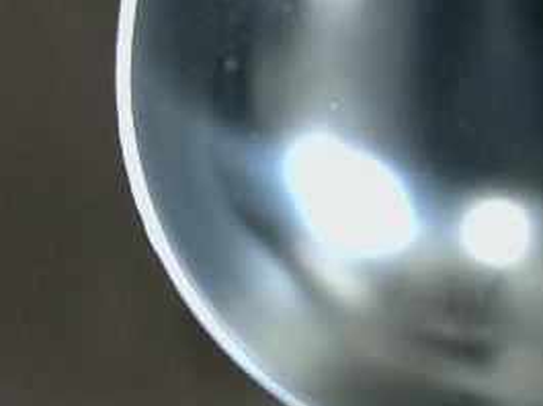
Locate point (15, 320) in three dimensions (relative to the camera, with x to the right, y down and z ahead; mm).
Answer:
(-43, 20, 166)

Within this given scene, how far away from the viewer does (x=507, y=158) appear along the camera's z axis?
123 millimetres

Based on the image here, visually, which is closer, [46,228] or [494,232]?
[494,232]

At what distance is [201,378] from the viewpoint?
0.538 feet

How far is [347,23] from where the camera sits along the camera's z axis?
0.124 m

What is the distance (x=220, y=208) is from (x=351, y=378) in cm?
2.7

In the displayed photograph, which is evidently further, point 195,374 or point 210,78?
point 195,374

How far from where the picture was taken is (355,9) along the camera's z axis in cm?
12.4

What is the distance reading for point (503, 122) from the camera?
123 mm

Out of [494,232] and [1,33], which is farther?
[1,33]

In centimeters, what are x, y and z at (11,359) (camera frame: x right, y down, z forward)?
(-4.4, 2.7, 16.7)

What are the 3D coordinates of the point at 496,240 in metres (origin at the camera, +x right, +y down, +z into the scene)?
(0.030, 0.005, 0.123)

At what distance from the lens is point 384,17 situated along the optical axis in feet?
0.406

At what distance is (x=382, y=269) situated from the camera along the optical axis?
123 mm

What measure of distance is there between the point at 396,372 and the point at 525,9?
0.165 feet

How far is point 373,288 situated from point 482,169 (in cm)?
2.1

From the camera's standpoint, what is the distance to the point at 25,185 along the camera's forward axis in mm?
161

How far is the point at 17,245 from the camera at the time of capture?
0.534ft

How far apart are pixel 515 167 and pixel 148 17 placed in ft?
0.168
